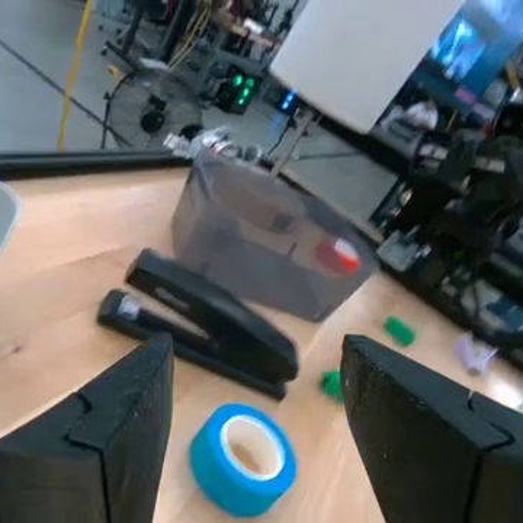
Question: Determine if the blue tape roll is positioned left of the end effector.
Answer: No.

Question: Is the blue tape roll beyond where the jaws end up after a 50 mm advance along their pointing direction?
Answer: Yes.

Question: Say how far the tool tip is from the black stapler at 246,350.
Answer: Roughly 242 mm.

